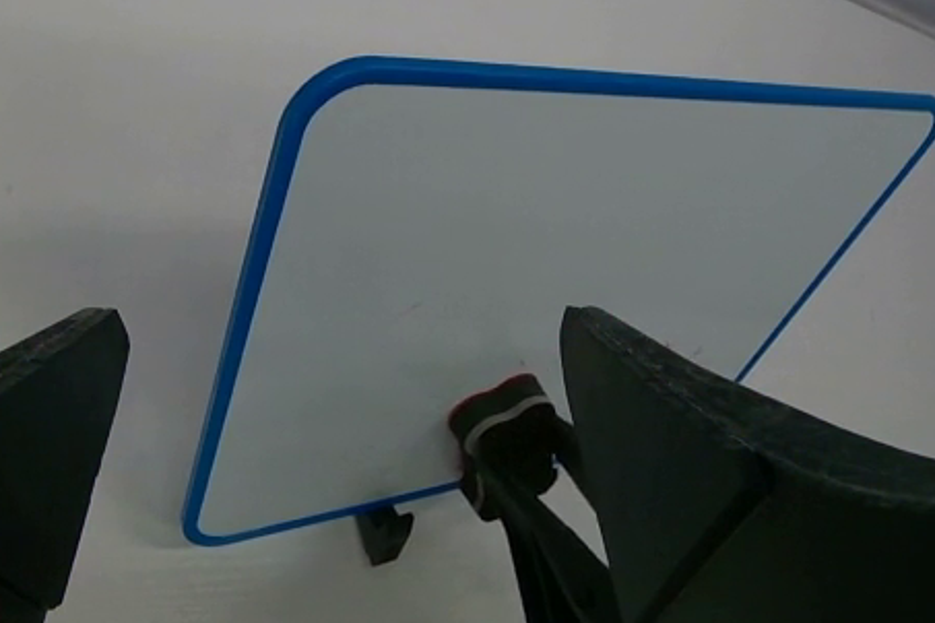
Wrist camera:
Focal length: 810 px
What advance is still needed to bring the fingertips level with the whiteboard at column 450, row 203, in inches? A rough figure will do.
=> Approx. 3 in
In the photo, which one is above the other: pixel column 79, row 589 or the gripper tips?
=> The gripper tips
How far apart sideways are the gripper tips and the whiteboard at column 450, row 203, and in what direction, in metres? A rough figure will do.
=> Right by 0.03 m
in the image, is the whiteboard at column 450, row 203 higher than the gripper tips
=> Yes
